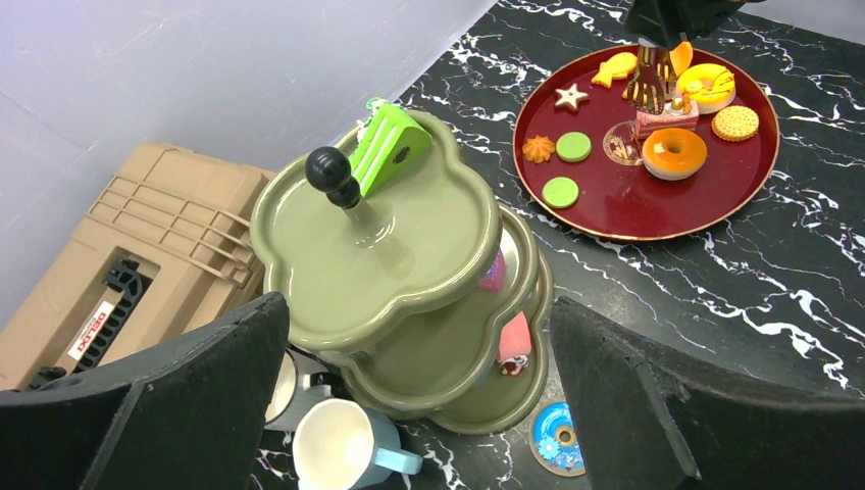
- With y measured downward from the top of the image, whose center has the higher y number, the light-blue mug or the pink cake?
- The light-blue mug
- If every pixel's y is replaced by the image height minus y, which side of the pink cake does the light-blue mug land on, right or left?
- Left
- In which direction, leftward or rightward from the camera, would a sideways sweep of the pink cake bring it into contact with the light-blue mug?
- Leftward
- In pixel coordinates with the origin at the top-left and y increasing downward, which has the larger y value: the light-blue mug or the pink cake?
- The light-blue mug
